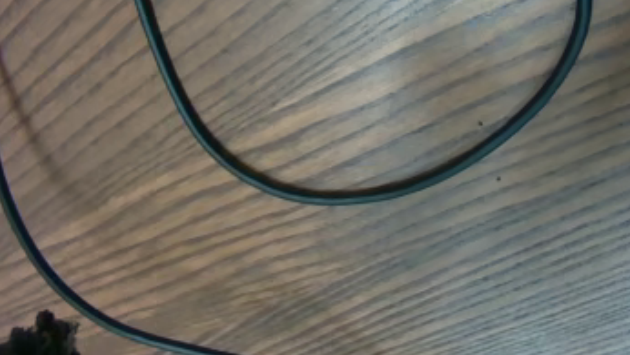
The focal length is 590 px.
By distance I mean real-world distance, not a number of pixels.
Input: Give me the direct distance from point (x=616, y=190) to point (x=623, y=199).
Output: Point (x=616, y=190) and point (x=623, y=199) are 0.4 cm apart.
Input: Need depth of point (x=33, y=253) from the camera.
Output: The depth of point (x=33, y=253) is 25.5 cm.
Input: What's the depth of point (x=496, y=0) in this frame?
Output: The depth of point (x=496, y=0) is 18.3 cm.
